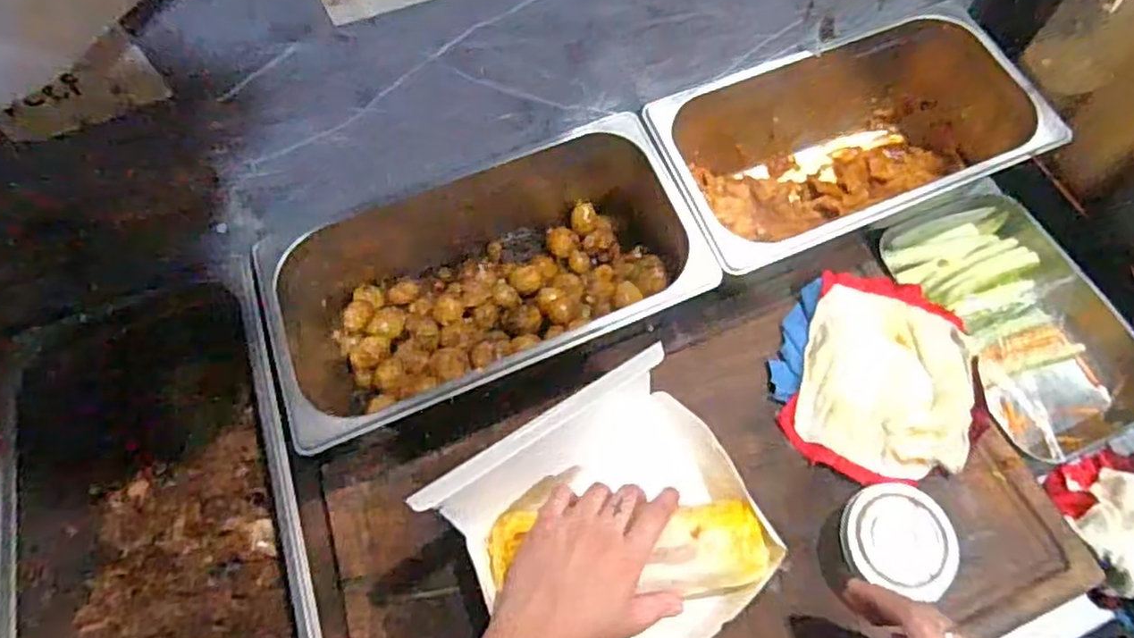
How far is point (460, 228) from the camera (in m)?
0.521
